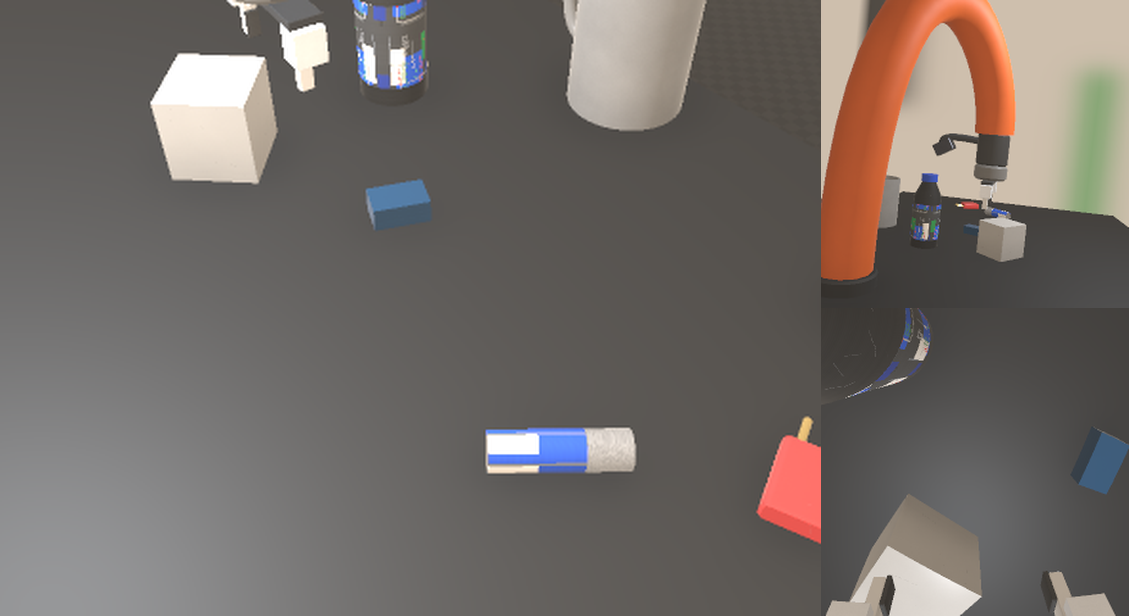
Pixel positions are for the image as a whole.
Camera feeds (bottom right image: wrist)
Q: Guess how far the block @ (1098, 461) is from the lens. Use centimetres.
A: 16.6 cm
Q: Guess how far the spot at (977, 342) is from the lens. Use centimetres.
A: 15.7 cm
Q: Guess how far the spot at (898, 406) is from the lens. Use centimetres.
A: 16.8 cm
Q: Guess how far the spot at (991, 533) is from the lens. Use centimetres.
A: 20.0 cm
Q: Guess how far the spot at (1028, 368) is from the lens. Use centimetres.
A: 16.3 cm
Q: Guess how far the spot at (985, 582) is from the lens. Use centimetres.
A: 21.7 cm
